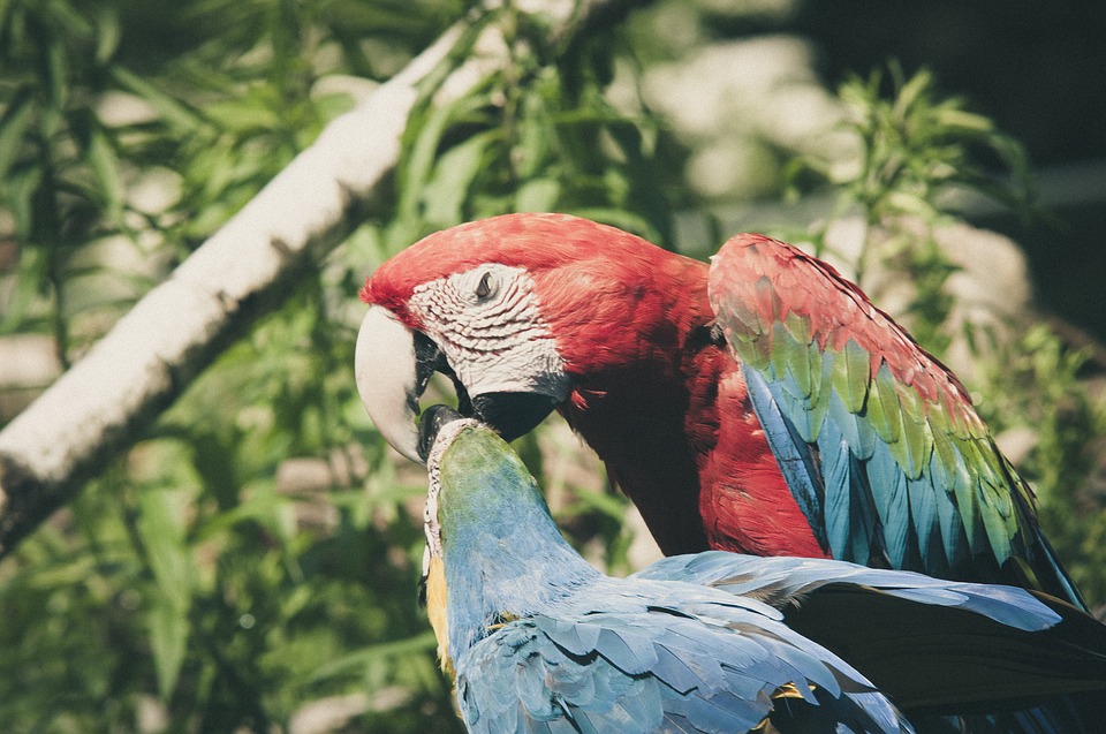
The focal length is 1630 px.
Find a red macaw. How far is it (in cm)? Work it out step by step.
Position in the image: (707, 393)
Edges: (379, 272), (1076, 595)
Size in the image = sqrt((1076 - 379)^2 + (595 - 272)^2) = 768 px
Actual size: about 38.0 cm
Distance from the camera = focal length * actual size / size in the image = 1630 * 38.0 / 768 = 80.7 cm
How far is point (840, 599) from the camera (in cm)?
66.2
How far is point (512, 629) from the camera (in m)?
0.663
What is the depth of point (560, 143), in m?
0.998
